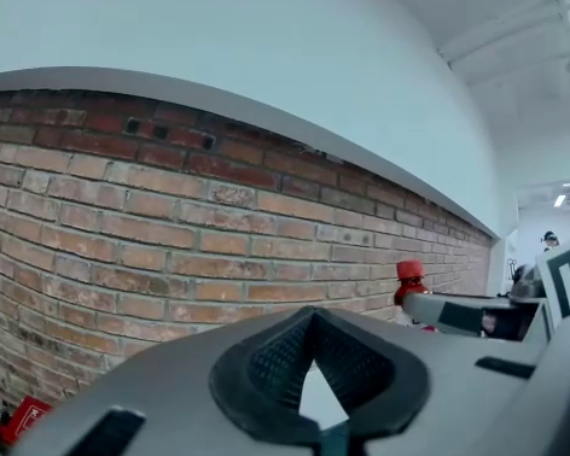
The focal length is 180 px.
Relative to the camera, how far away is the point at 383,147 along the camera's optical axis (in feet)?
1.435

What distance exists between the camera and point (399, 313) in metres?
0.668

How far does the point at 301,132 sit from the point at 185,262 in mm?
405

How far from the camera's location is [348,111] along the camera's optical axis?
393 millimetres

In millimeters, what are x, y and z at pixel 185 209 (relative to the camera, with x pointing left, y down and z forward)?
(228, -41, 398)

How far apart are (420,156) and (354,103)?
0.336 m

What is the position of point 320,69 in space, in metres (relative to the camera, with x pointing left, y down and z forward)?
(-0.078, -0.404, 0.364)

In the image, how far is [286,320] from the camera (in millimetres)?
96

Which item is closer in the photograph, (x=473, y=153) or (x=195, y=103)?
(x=195, y=103)

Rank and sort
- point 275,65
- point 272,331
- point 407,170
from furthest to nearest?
point 407,170 → point 275,65 → point 272,331

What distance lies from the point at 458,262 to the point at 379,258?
0.923 meters

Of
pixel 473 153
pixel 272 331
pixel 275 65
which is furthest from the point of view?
pixel 473 153

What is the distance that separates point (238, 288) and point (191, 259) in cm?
13.0

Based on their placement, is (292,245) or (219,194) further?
(292,245)

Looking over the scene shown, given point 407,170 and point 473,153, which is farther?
point 473,153

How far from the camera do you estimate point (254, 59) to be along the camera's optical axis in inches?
11.98

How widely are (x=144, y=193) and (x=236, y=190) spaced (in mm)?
213

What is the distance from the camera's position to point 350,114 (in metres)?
0.395

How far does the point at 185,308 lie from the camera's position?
39.4cm

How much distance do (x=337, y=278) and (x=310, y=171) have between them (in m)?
0.336

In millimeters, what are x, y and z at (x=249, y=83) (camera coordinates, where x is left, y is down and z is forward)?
(79, -284, 303)

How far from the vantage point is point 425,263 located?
74.6cm

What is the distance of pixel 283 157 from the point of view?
481mm
